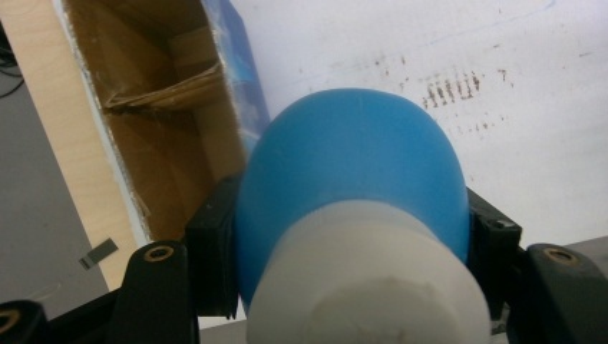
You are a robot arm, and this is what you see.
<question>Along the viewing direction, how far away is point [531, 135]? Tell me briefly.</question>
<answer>Close to 0.391 m.</answer>
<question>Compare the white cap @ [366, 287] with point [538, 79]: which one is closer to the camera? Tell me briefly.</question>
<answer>The white cap @ [366, 287] is closest.</answer>
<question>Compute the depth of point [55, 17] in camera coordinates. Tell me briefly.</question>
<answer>0.397 m from the camera.</answer>
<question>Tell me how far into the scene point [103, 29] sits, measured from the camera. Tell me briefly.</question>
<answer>It's 0.263 m away.</answer>
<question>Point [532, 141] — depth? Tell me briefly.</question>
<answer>Approximately 0.392 m.</answer>
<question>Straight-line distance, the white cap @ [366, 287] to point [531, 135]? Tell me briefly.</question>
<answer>Estimated: 0.446 m.</answer>
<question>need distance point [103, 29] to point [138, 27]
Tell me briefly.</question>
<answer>About 0.058 m apart.</answer>
